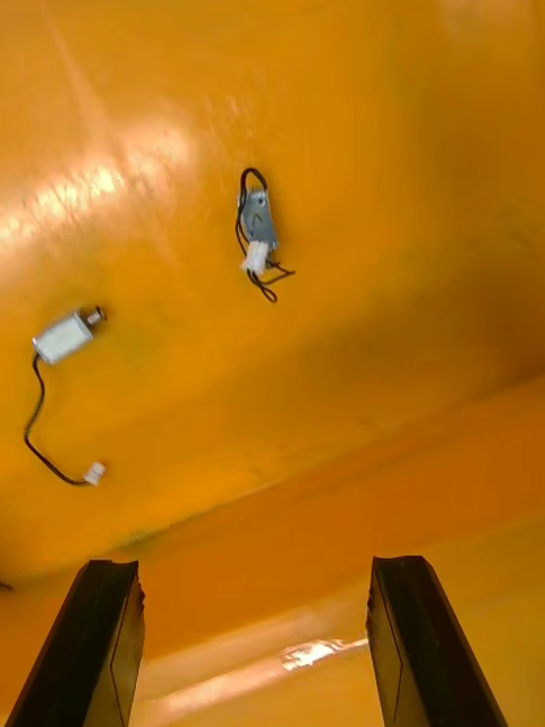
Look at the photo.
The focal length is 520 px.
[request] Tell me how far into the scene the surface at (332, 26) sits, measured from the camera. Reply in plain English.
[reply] 16.6 centimetres or so.
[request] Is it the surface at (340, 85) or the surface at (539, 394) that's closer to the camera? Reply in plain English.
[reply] Should be the surface at (340, 85).
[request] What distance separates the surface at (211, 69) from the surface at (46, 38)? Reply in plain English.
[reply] About 5.6 centimetres apart.
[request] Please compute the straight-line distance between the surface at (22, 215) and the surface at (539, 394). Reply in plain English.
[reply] It comes to 21.2 centimetres.
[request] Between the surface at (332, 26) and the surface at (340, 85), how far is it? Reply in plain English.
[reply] About 1.9 centimetres, straight-line.
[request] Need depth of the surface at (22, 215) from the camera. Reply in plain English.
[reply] I'd estimate 18.5 centimetres.
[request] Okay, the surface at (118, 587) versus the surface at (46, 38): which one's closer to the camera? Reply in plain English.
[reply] The surface at (118, 587), I think.
